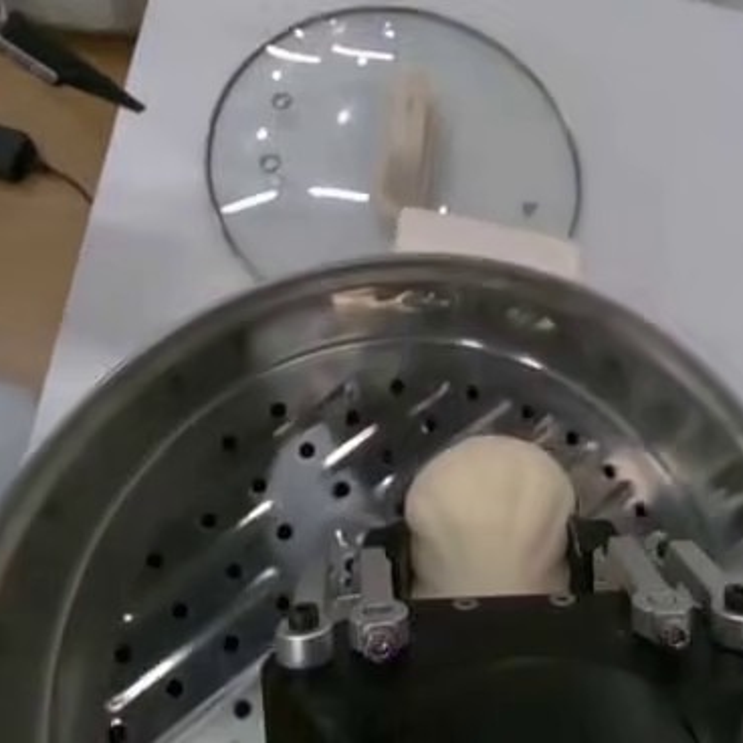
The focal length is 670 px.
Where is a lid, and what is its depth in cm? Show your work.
Pixel: (299, 136)
Endpoints: (208, 157), (556, 109)
Span in pixels = sqrt((556 - 208)^2 + (157 - 109)^2) = 351 px
Physical span: about 26.7 cm
Distance from the camera = focal length * physical span / span in pixels = 670 * 26.7 / 351 = 51.0 cm
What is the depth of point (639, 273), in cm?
50.0
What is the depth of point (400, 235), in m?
0.266
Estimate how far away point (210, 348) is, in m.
0.236
